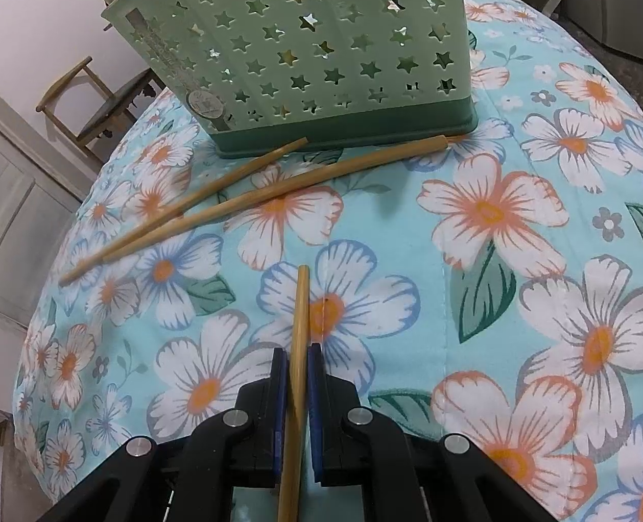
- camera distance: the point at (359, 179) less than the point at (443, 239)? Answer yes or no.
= no
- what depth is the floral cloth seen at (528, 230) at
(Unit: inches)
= 4.3
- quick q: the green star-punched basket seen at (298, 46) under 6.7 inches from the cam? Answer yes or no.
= yes
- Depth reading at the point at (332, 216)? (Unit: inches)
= 5.7
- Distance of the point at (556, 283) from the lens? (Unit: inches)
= 3.8
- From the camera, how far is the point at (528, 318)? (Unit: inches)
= 3.7
